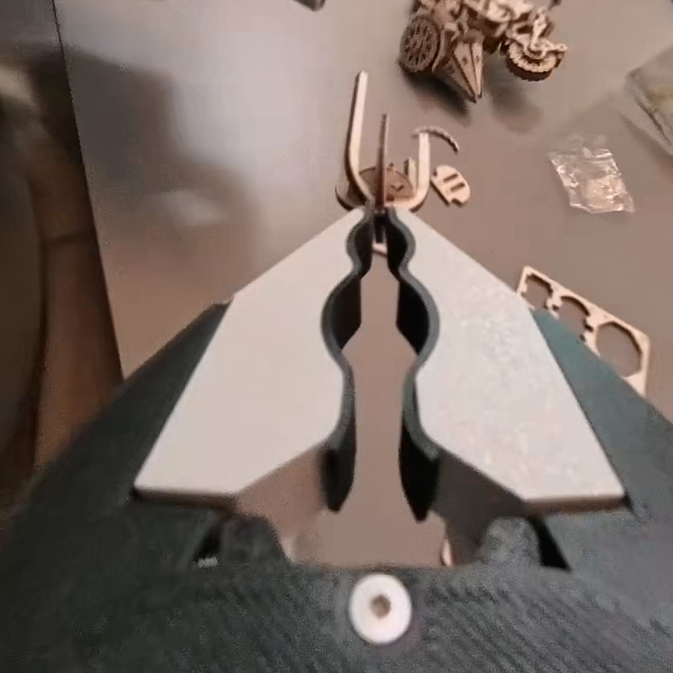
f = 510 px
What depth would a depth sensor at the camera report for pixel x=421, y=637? 2.1 inches.
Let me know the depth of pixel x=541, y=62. 12.5 inches.
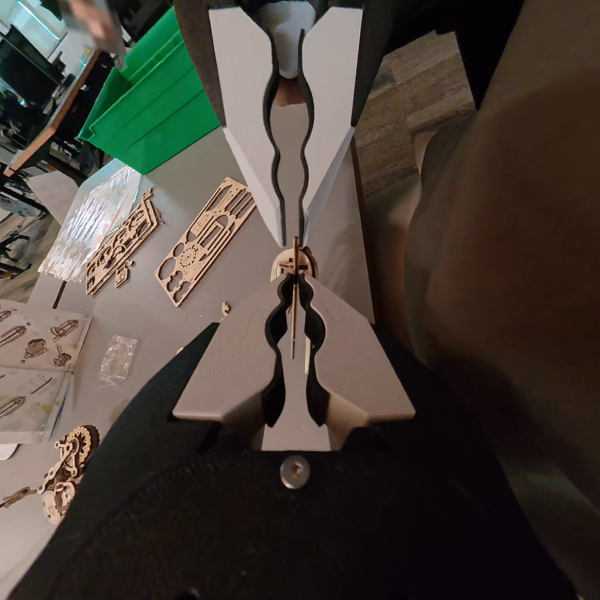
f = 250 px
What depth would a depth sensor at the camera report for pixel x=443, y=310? 4.1 inches.
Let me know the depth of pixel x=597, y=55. 3.3 inches.
